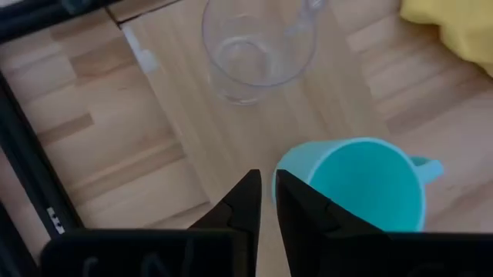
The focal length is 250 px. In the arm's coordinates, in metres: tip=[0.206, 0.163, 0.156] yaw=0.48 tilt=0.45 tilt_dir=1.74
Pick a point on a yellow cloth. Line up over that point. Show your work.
Yellow cloth: at (463, 16)
Where the gripper would land: (235, 170)
Offset right in the image ≈ 0.254 m
Offset up in the image ≈ 0.174 m
Image right, in the arm's axes = (cos(yaw), sin(yaw)) = (cos(0.48), sin(0.48)) = (0.887, 0.462)
Image up, in the arm's axes = (-sin(yaw), cos(yaw)) = (-0.462, 0.887)
Move = offset right * image right + offset up * image up = 0.254 * (0.887, 0.462) + 0.174 * (-0.462, 0.887) = (0.145, 0.272) m
New position = tip + move = (0.206, 0.163) + (0.145, 0.272) = (0.351, 0.435) m
Distance to move = sqrt(0.145^2 + 0.272^2) = 0.308 m
Lined up before moving (within 0.02 m)? 0.308 >= 0.02, so no
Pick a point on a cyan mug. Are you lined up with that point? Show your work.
Cyan mug: at (384, 195)
Where the gripper would land: (235, 170)
Offset right in the image ≈ 0.103 m
Offset up in the image ≈ -0.015 m
Image right, in the arm's axes = (cos(yaw), sin(yaw)) = (cos(0.48), sin(0.48)) = (0.887, 0.462)
Image up, in the arm's axes = (-sin(yaw), cos(yaw)) = (-0.462, 0.887)
Move = offset right * image right + offset up * image up = 0.103 * (0.887, 0.462) + (-0.015) * (-0.462, 0.887) = (0.098, 0.034) m
New position = tip + move = (0.206, 0.163) + (0.098, 0.034) = (0.304, 0.197) m
Distance to move = sqrt(0.098^2 + 0.034^2) = 0.104 m
Lined up (within 0.02 m)? 0.104 >= 0.02, so no
